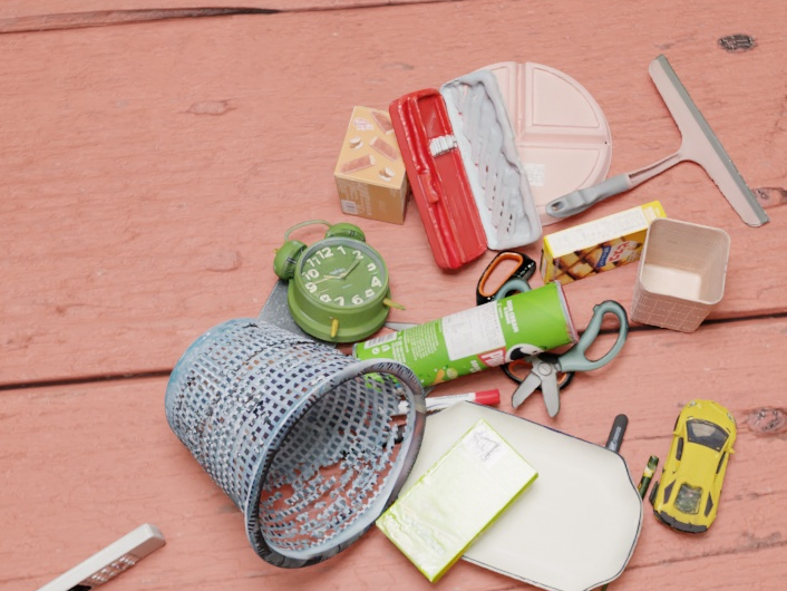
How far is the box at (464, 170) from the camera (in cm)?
113.9
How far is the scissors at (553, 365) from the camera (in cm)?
113.4
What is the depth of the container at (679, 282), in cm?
114.0
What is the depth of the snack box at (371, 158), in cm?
118.7
